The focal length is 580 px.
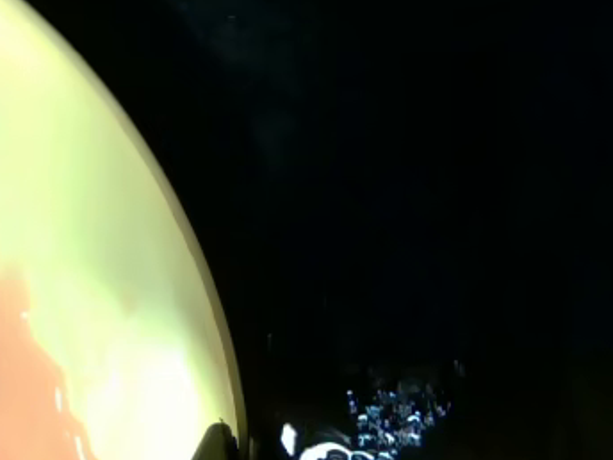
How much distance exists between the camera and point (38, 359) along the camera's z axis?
0.381 ft

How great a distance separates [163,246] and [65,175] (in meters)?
0.024

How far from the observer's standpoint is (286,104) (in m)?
0.102

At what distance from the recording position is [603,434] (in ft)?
0.342

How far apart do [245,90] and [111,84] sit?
0.083 ft

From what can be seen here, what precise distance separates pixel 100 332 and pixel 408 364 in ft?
0.198

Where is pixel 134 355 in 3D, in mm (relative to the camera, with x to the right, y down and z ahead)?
(-35, 25, 112)

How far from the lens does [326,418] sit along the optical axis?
0.357 ft

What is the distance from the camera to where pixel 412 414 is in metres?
0.107

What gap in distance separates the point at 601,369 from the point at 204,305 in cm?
6.8

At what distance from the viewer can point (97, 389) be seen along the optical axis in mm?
114

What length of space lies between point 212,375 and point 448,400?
0.043 meters

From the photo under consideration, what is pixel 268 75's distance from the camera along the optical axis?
0.334 ft

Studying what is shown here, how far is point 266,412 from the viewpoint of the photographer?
110mm

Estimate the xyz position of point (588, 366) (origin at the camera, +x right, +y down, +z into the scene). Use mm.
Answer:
(46, 23, 103)

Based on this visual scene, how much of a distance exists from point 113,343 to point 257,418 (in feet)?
0.107

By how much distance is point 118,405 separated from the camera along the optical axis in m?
0.114

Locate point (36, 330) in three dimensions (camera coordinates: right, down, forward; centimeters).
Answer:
(-5.7, 2.1, 11.5)
